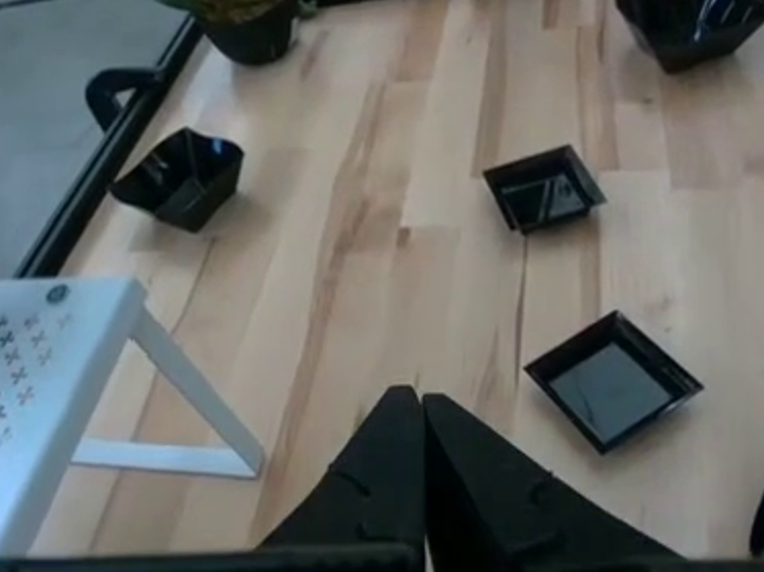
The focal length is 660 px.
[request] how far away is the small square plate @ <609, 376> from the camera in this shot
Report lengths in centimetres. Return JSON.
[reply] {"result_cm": 34.0}
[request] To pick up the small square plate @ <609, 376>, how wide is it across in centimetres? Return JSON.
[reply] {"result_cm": 5.9}
